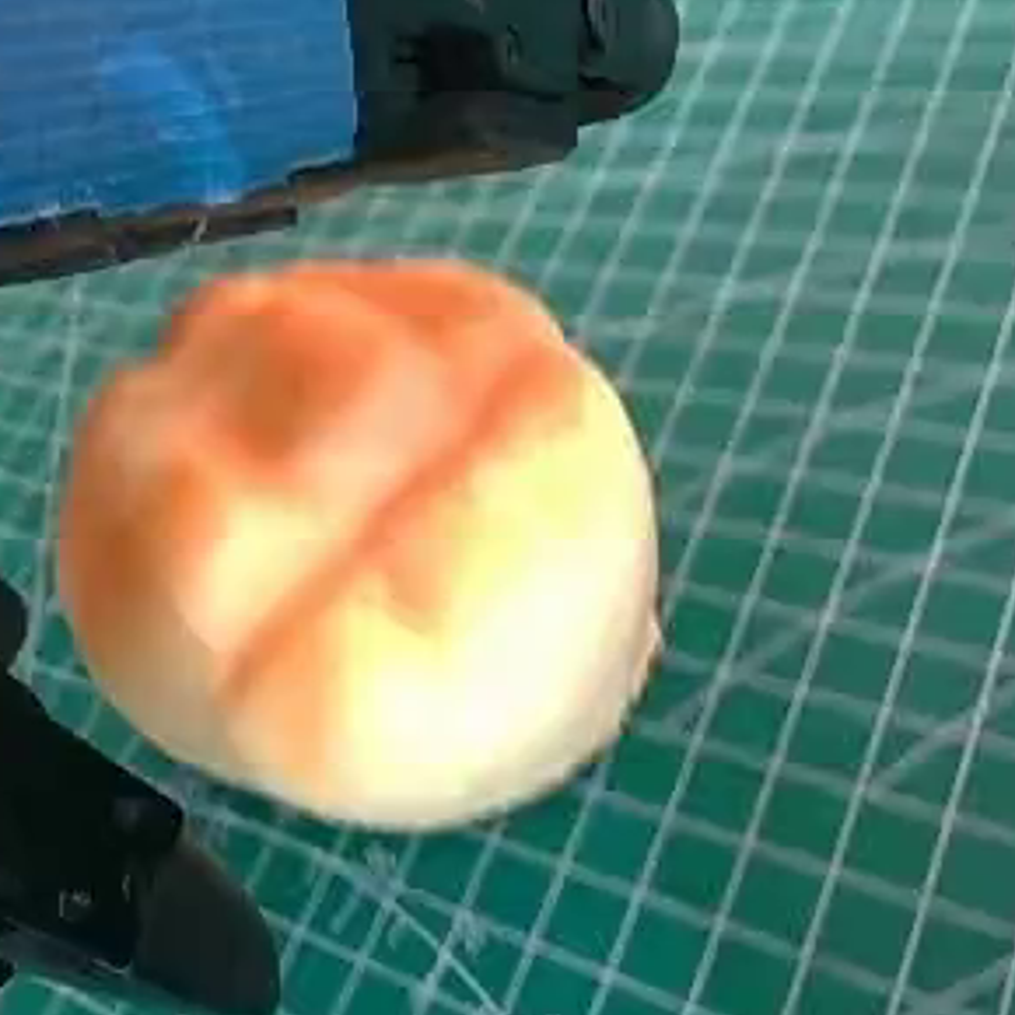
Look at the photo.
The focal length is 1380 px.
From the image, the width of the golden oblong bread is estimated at 7.2 centimeters.
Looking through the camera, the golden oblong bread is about 15.3 centimeters away.
